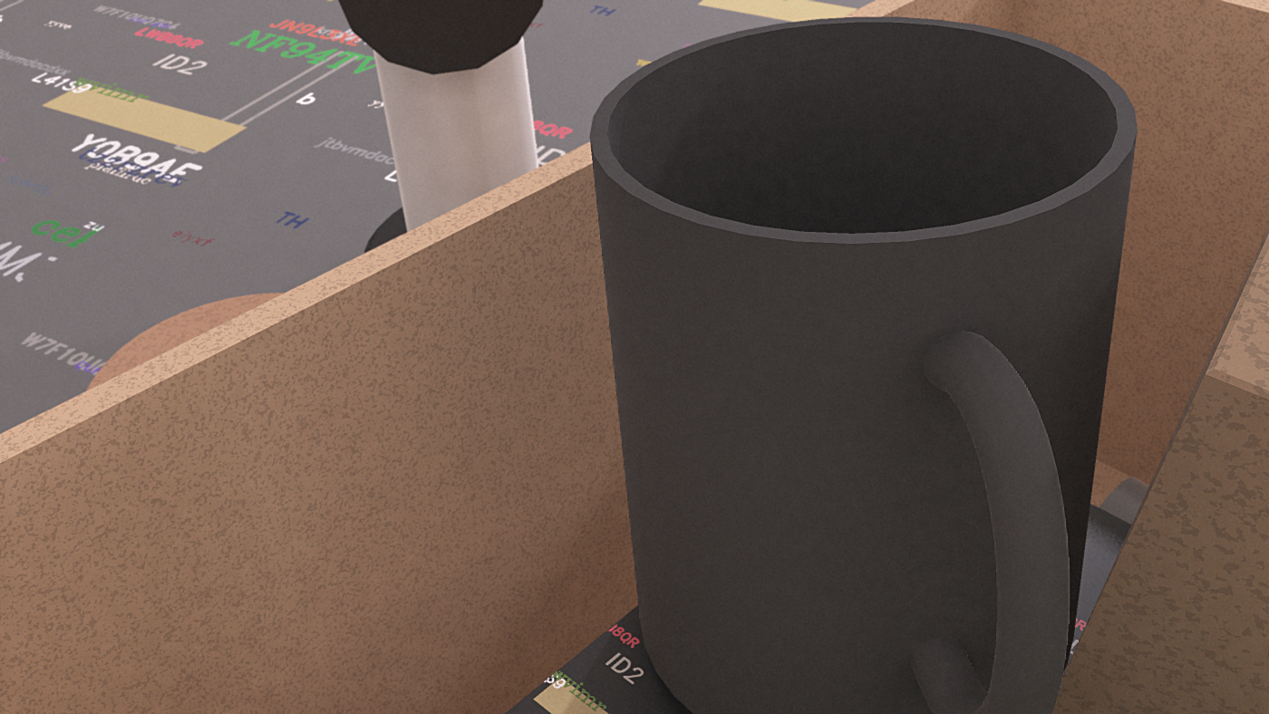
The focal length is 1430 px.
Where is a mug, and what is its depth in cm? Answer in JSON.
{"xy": [853, 354], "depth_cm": 21.6}
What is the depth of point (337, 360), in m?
0.299
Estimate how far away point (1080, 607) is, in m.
0.307
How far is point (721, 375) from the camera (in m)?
0.228
